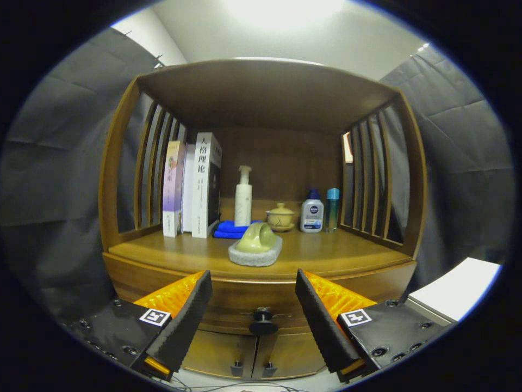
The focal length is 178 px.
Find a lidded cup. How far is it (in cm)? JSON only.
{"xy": [281, 216], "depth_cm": 46.1}
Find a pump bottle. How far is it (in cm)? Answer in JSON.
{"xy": [243, 197], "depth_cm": 44.9}
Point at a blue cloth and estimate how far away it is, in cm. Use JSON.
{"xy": [229, 228], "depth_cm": 39.1}
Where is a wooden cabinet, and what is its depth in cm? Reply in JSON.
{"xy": [259, 163], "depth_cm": 55.1}
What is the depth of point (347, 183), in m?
0.519
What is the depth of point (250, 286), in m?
0.200
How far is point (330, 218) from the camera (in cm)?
47.7
